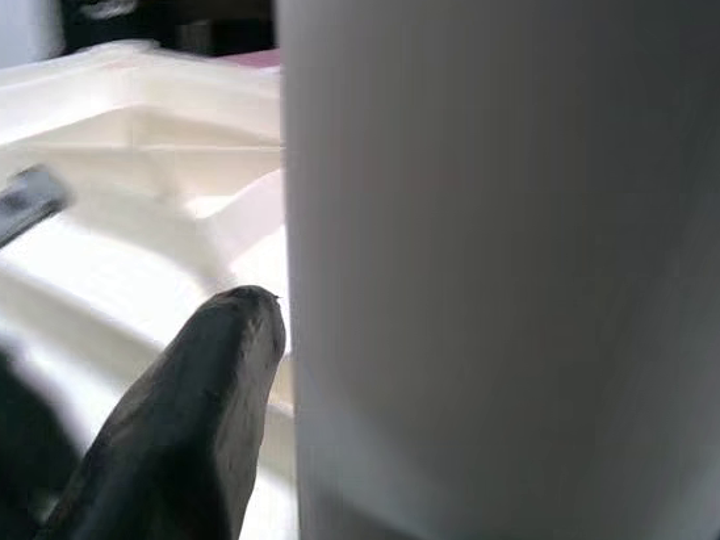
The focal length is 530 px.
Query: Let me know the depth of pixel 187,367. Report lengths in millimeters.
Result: 69mm
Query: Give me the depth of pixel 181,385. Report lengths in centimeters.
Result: 6.6cm
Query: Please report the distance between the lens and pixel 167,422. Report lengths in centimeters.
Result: 6.1cm
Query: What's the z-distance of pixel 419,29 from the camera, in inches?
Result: 1.9in
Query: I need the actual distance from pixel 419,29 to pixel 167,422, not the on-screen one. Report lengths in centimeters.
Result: 5.0cm
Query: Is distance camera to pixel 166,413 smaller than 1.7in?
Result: nope
